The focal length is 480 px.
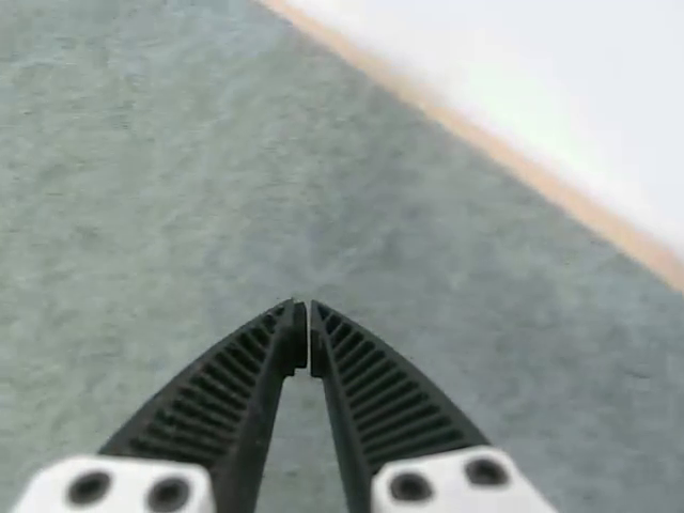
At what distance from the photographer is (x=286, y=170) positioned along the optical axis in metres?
0.245

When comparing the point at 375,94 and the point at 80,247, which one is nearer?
the point at 80,247

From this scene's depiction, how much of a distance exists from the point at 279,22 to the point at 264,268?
5.87 inches

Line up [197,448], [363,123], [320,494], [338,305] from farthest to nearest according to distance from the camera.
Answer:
[363,123], [338,305], [320,494], [197,448]

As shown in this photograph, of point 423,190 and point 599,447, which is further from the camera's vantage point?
point 423,190

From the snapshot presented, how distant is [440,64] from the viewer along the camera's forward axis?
262mm

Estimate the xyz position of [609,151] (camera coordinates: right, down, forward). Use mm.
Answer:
(136, -50, 244)

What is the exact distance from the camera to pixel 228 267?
8.89 inches

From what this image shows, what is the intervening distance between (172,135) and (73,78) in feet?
0.216

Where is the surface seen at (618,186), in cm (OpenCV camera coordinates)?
(14.2, -3.2, 24.6)

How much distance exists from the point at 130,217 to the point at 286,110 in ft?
0.316

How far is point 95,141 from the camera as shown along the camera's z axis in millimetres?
246

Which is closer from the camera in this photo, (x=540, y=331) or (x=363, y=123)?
(x=540, y=331)

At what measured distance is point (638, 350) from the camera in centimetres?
22.1

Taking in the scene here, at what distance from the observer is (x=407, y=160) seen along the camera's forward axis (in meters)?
0.251

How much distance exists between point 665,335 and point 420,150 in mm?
144

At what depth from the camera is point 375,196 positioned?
243mm

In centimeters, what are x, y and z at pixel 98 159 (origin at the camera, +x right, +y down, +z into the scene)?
(-11.8, -4.5, 24.3)

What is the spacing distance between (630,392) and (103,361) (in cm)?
22.9

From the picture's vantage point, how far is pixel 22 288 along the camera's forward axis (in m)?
0.218

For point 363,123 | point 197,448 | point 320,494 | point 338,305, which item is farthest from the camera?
point 363,123

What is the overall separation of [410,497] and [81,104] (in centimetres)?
25.7

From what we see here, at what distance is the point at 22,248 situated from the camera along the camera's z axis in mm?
224
